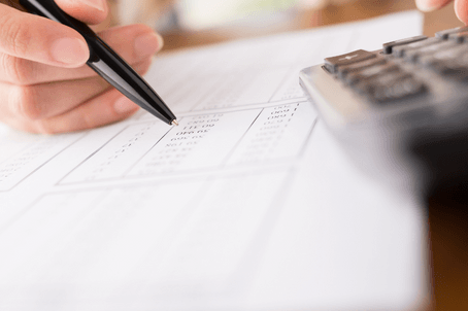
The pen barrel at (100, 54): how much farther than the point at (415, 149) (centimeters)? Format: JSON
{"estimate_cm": 7.9}
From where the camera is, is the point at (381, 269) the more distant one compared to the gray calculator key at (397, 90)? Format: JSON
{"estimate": false}
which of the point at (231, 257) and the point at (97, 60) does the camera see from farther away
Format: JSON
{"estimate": "point at (97, 60)"}
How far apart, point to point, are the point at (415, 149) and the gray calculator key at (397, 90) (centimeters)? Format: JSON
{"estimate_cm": 1.9}
